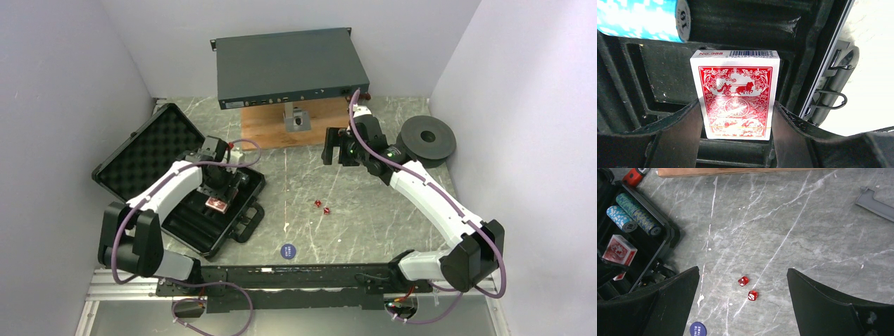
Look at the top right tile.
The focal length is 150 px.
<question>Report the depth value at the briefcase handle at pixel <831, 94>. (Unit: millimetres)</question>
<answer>The briefcase handle at pixel <831, 94> sits about 185 millimetres away.</answer>
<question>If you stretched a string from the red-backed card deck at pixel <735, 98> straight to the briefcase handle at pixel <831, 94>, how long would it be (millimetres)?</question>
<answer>I'd say 129 millimetres.</answer>
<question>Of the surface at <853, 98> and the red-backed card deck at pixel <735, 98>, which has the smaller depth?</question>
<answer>The red-backed card deck at pixel <735, 98> is closer.</answer>
